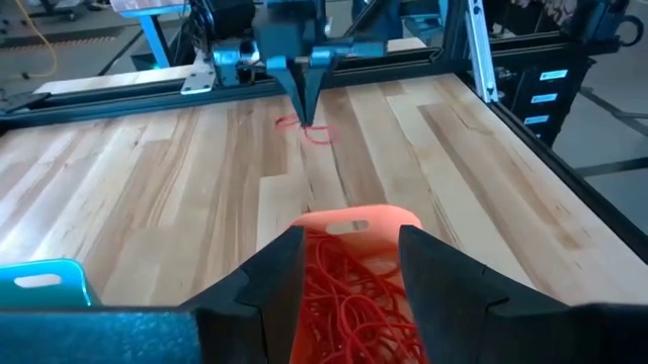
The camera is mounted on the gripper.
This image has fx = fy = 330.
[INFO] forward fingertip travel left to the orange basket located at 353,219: 12.8 cm
